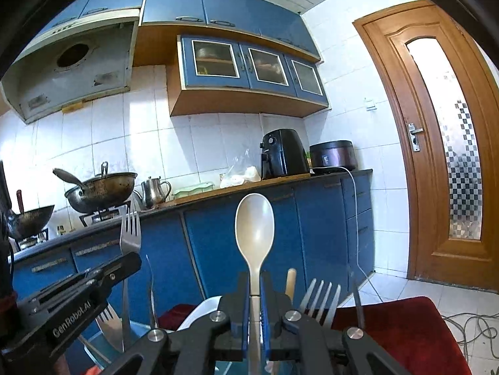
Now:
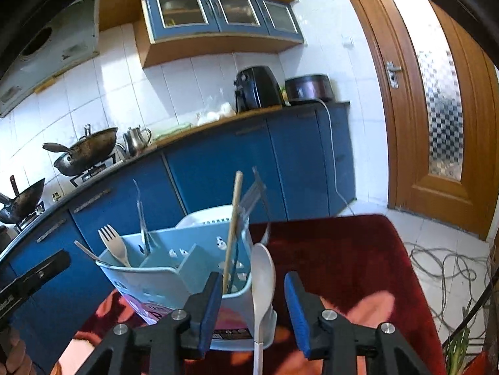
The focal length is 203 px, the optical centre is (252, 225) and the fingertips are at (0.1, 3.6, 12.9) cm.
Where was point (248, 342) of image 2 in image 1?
out of view
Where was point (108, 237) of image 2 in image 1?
[104, 318]
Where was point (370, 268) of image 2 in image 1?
[423, 363]
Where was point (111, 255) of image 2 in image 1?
[104, 339]
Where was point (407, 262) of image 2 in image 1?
[457, 349]
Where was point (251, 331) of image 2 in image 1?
out of view
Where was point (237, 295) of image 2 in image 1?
out of view
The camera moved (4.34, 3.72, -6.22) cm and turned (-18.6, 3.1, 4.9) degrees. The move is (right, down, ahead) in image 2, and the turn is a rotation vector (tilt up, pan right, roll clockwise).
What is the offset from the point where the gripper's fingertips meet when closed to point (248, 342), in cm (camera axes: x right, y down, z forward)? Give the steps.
Match in image 1: out of view, so can't triangulate
Depth: about 19.7 cm
Right of the camera: about -0.5 cm
Down from the camera: about 12.8 cm
From the fingertips = (right, down, depth) - fingertips = (-0.5, 12.8, 19.7) - (0.1, 3.6, 12.9) = (-0.6, 9.2, 6.8) cm
If I closed now, would that point be between the fingertips? no
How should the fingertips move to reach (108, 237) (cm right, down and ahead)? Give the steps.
Match in image 1: (104, 318)
Lens distortion: too large to triangulate
Depth: about 22.3 cm
Right of the camera: about -19.5 cm
Down from the camera: about 1.5 cm
From the fingertips = (right, down, depth) - fingertips = (-19.5, 1.5, 22.3) - (0.1, 3.6, 12.9) = (-19.6, -2.1, 9.4) cm
If I closed now, would that point be between the fingertips? no
